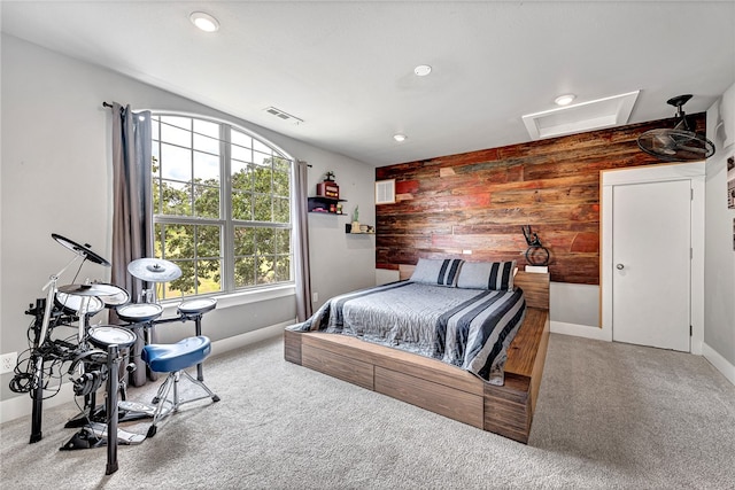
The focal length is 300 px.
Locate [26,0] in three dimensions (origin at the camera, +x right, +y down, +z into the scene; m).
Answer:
(-1.88, -1.35, 1.68)

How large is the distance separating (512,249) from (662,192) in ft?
5.19

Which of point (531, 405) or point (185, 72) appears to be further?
point (185, 72)

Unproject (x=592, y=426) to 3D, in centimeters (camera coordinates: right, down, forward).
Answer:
(141, 114, 191)

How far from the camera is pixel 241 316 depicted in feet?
10.8

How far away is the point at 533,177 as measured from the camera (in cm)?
391

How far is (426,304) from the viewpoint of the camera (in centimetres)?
271

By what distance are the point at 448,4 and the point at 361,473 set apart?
2.55 metres

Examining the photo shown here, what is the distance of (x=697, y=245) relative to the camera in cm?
308

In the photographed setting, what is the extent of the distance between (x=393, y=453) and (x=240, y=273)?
2.44 meters

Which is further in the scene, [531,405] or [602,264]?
[602,264]

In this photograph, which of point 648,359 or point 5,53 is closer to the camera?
point 5,53

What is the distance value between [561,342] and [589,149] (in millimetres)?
2268

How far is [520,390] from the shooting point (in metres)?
1.77

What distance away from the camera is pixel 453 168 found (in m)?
4.54

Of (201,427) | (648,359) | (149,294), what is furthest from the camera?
(648,359)

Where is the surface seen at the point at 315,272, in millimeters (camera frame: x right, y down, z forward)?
(-713, 376, 4141)

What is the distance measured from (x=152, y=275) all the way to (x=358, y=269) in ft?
10.3

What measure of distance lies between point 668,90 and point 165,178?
4.47 meters

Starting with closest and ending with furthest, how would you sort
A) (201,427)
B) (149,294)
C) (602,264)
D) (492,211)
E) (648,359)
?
(201,427) < (149,294) < (648,359) < (602,264) < (492,211)

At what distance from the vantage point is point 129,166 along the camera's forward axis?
2402 mm

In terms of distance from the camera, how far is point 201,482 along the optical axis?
149 centimetres

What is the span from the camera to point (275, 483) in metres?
1.49
